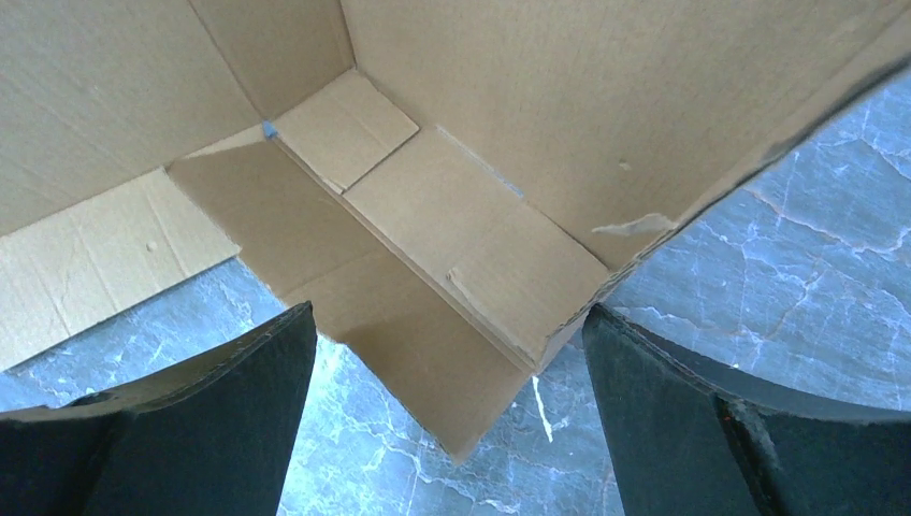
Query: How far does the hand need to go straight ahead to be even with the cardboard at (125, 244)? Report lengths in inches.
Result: 2.7
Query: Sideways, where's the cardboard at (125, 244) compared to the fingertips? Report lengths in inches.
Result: 6.4 to the left
